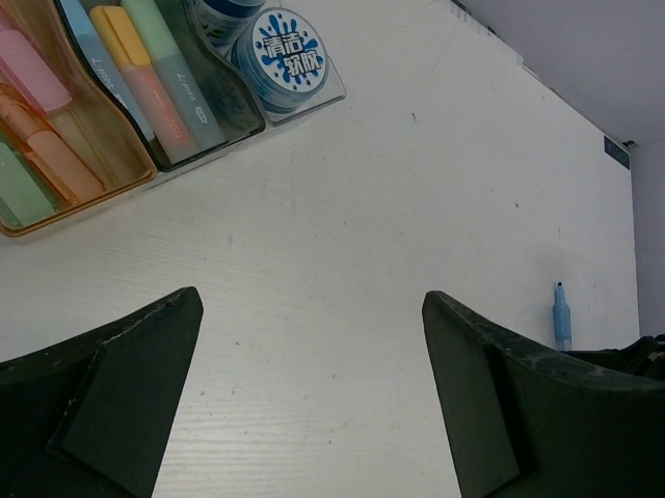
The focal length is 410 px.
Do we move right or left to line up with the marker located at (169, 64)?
left

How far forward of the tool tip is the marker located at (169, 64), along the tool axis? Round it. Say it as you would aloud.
twenty centimetres

